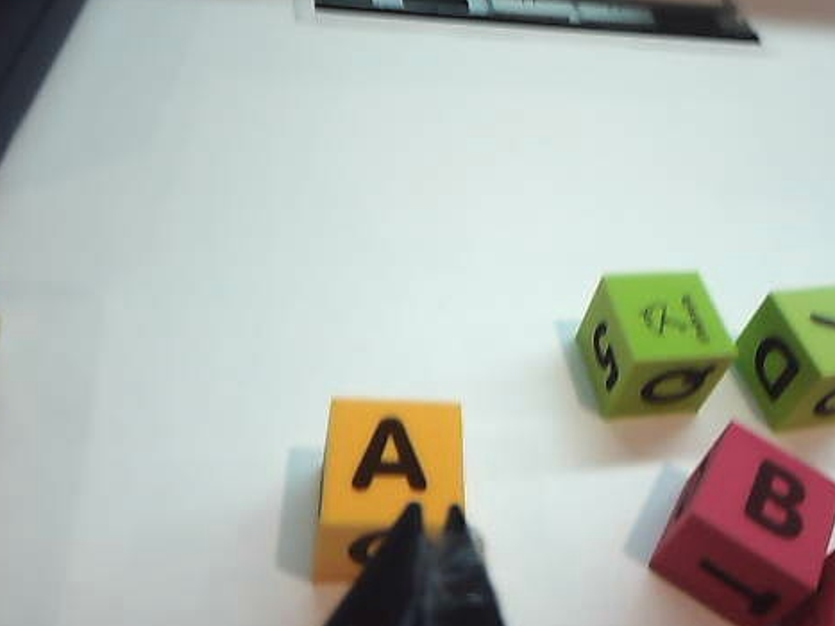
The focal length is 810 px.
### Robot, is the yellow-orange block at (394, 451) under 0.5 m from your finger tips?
yes

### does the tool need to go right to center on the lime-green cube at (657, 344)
yes

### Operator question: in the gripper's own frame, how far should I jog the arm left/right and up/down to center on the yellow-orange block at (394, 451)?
1.4 in to the left, then 5.6 in down

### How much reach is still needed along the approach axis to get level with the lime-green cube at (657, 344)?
8.8 in

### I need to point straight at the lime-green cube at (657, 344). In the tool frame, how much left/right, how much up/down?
2.9 in to the right, then 5.8 in down

